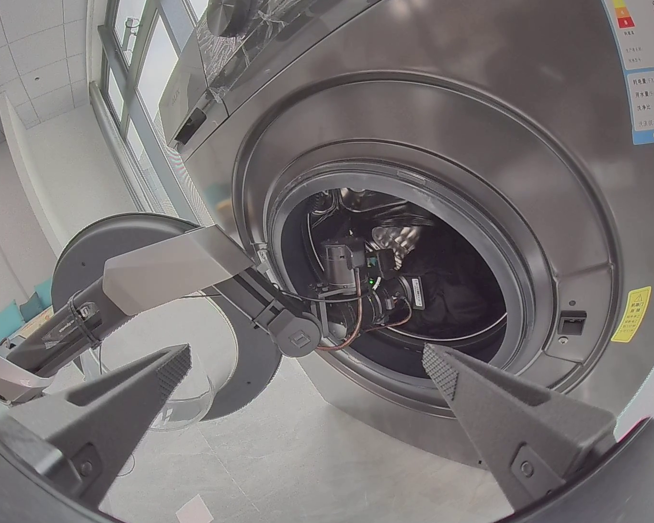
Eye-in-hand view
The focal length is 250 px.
Tell me the distance from the viewpoint to the spot at (130, 115).
175.5 centimetres
How much further from the camera does the spot at (473, 344) appear to be than the spot at (448, 179)?
15.6 centimetres
In this picture, how far from the camera is the spot at (278, 379)?
82.9 centimetres
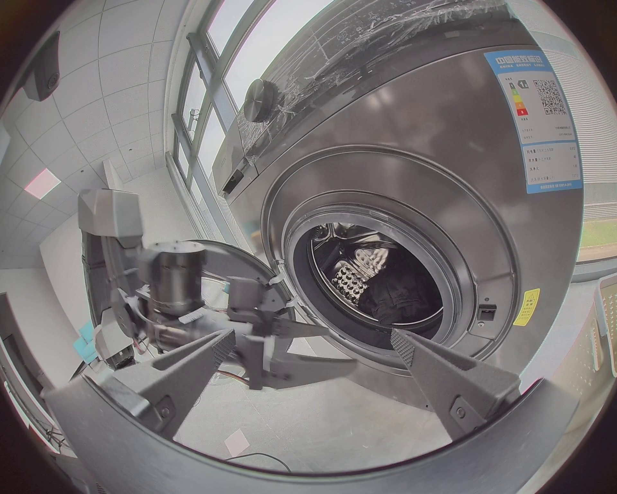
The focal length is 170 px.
Tell me the distance from the viewpoint to the spot at (304, 120).
15.4 centimetres
How much further from the camera does the spot at (177, 168) appear to be than the spot at (432, 265)?
268.2 centimetres
In this picture, how far from the camera is the spot at (272, 258)?
39.3 centimetres
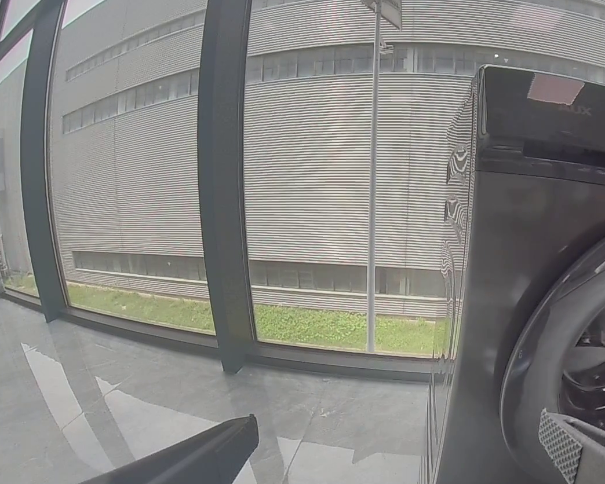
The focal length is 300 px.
Tell me the distance from the viewpoint to the spot at (458, 380).
33.3 centimetres
In this picture, how far from the camera is the spot at (255, 464)?
69.7 centimetres
